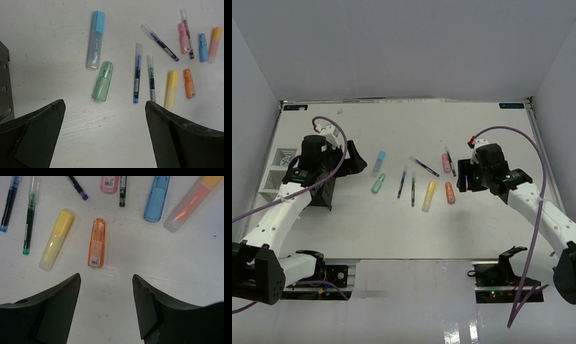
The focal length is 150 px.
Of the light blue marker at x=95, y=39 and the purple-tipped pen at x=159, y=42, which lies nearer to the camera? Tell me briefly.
The light blue marker is nearer.
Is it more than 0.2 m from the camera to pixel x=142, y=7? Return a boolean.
true
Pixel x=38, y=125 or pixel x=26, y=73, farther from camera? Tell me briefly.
I'd go with pixel x=26, y=73.
